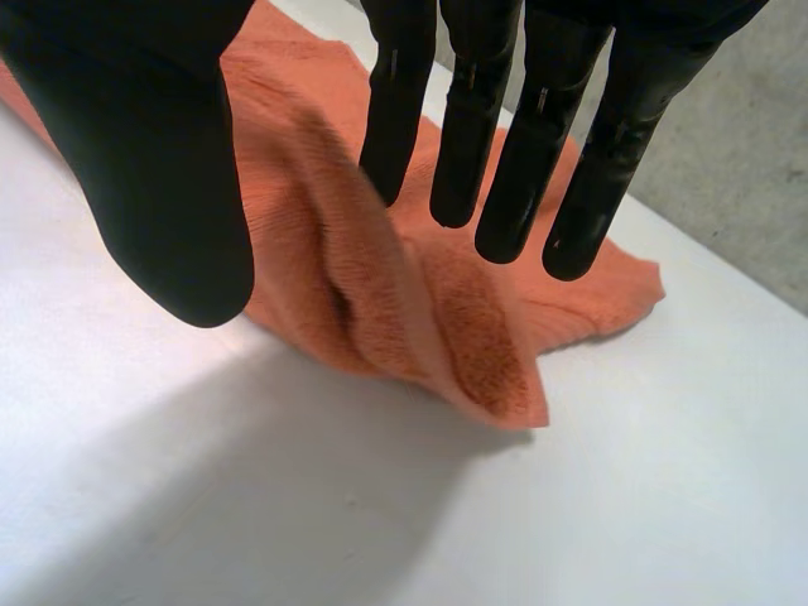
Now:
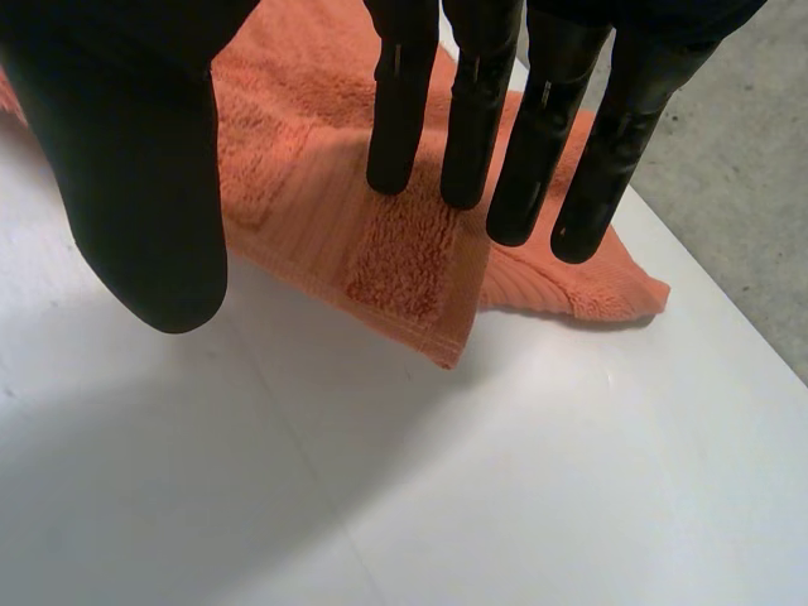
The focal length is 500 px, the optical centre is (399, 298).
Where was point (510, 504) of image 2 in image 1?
[614, 536]
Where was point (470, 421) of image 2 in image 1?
[557, 473]
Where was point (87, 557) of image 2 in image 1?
out of view
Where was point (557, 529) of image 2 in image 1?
[656, 543]
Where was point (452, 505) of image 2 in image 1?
[573, 557]
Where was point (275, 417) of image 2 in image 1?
[420, 540]
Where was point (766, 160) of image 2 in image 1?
[704, 116]
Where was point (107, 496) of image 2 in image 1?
out of view
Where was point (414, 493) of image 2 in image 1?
[543, 559]
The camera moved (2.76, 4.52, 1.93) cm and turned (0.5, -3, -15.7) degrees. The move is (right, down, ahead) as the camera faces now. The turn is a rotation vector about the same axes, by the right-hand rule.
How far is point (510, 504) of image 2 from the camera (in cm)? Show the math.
In image 1: (614, 536)
Lens distortion: small
Corrected for the turn = (614, 536) rotated by (-0.5, 3, 15.7) degrees = (571, 601)
Shift in y = 601 - 504 = 97 px
Pixels from centre = 601 - 298 = 303 px
Depth = (focal length * move down - pixels from centre * move ahead) / shift = (500 * 4.52 - 303 * 1.93) / 97 = (2260 - 584.79) / 97 = 1675.21 / 97 = 17.3 cm
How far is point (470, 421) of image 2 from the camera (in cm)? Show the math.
In image 1: (557, 473)
Lens distortion: small
Corrected for the turn = (557, 473) rotated by (-0.5, 3, 15.7) degrees = (531, 521)
Shift in y = 521 - 421 = 100 px
Pixels from centre = 521 - 298 = 223 px
Depth = (focal length * move down - pixels from centre * move ahead) / shift = (500 * 4.52 - 223 * 1.93) / 100 = (2260 - 430.39) / 100 = 1829.61 / 100 = 18.3 cm
